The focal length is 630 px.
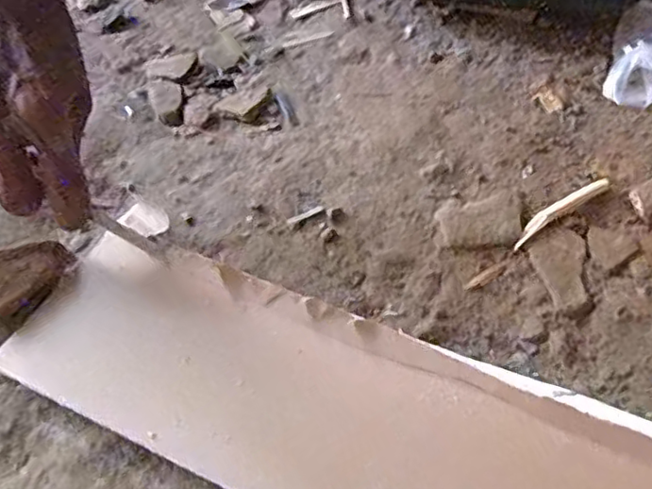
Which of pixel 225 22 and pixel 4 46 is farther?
pixel 225 22

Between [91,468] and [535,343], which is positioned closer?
[91,468]

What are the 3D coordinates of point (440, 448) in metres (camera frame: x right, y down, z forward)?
(0.058, 0.104, 0.319)

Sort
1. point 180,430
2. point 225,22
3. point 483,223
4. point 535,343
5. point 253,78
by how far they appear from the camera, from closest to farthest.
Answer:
1. point 180,430
2. point 535,343
3. point 483,223
4. point 253,78
5. point 225,22

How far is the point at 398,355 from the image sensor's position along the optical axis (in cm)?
35.3

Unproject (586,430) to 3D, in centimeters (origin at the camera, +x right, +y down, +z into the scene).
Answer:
(13.4, 9.6, 31.9)

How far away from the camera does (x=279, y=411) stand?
343 mm

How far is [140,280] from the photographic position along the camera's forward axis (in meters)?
0.40

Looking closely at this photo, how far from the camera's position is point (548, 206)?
43.7 cm

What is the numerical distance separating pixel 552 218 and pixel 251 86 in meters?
0.26

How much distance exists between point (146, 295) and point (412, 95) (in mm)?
263

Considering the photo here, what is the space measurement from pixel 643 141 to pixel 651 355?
190 mm

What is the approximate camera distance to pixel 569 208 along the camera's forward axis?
0.43 m

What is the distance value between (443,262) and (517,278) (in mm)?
49

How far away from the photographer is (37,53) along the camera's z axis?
0.35 metres

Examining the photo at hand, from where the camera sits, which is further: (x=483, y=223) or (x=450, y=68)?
(x=450, y=68)

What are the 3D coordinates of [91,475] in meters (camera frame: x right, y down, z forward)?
(-0.121, 0.119, 0.335)

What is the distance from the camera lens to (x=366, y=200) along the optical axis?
0.45m

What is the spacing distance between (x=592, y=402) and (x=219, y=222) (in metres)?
0.26

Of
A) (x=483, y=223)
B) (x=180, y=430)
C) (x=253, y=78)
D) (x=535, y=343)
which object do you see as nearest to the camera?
(x=180, y=430)

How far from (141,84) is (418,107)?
0.23 meters

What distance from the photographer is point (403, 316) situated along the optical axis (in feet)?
1.30

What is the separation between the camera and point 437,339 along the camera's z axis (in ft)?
1.26
